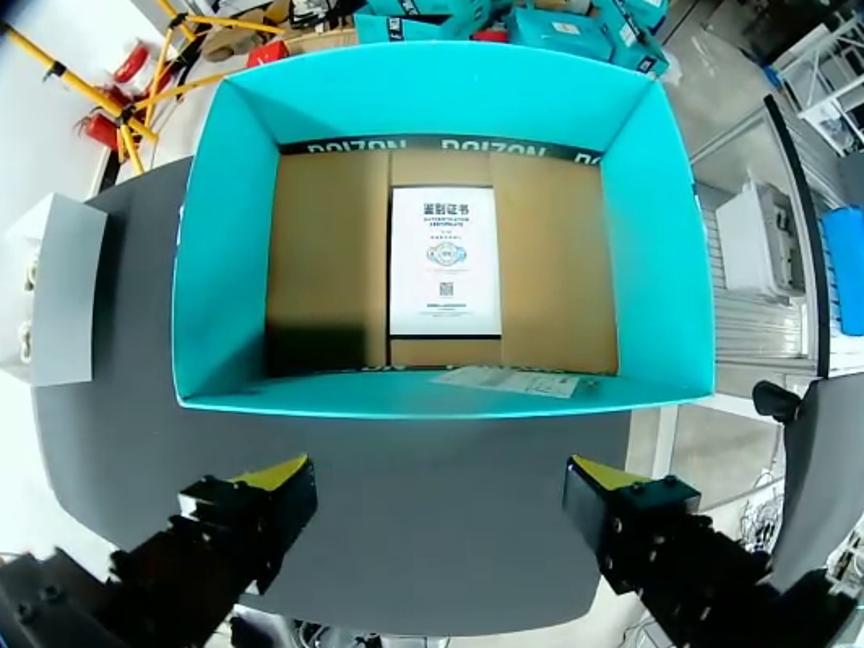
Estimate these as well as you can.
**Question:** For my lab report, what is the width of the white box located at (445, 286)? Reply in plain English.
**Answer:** Around 11.2 centimeters, I'd say.

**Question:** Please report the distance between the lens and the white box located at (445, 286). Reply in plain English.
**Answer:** It's roughly 34.8 centimeters from the lens.

